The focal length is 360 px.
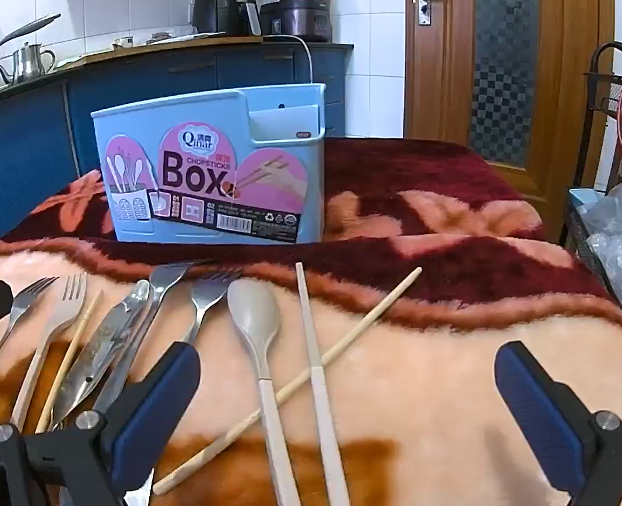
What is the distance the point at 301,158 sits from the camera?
23.7 cm

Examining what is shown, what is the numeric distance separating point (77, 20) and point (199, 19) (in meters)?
0.483

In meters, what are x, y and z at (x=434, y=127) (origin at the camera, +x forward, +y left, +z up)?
(1.327, -0.493, 0.510)

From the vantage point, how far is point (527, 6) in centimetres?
91.2

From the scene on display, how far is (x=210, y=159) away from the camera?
9.35 inches

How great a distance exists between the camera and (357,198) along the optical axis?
326 mm

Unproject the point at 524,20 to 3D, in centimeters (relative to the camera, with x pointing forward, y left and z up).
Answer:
(94.6, -77.5, 87.3)

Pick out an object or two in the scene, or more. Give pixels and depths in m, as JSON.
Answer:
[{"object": "beige spoon", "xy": [259, 333], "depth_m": 0.173}, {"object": "wooden door", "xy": [501, 13], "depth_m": 0.975}, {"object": "white chopstick", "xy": [322, 375], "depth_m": 0.154}, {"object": "wooden chopstick", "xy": [344, 345], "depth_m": 0.169}]

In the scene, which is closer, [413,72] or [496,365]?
[496,365]

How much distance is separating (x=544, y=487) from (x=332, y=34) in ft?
5.746

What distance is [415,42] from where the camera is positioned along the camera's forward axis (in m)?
1.185

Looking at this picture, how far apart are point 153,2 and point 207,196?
1.393m

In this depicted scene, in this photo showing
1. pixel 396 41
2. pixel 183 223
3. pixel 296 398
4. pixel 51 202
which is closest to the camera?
pixel 296 398

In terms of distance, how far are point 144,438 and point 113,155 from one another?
0.811ft

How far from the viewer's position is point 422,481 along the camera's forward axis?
10.5 centimetres

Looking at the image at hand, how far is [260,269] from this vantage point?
0.231 m

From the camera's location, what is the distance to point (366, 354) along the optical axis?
0.164m

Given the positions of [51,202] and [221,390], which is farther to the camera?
[51,202]
